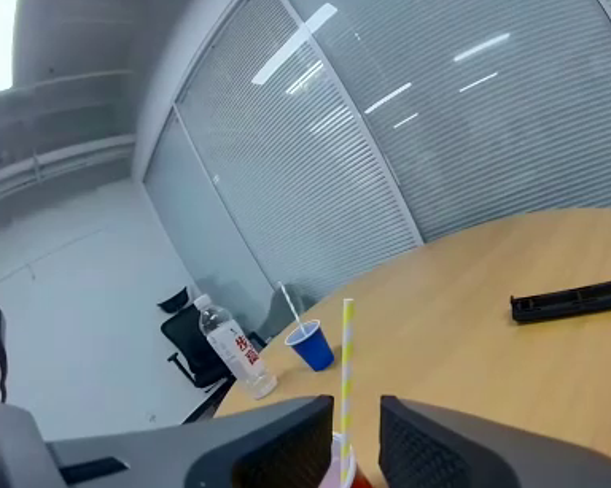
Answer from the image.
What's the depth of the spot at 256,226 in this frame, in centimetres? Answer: 162.6 centimetres
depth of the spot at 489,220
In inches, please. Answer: 30.9 inches
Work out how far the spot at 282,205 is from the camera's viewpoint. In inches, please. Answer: 56.3 inches
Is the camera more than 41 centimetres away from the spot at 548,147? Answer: yes
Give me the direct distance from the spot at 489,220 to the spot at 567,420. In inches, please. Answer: 35.7 inches
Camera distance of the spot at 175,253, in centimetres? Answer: 260.4 centimetres
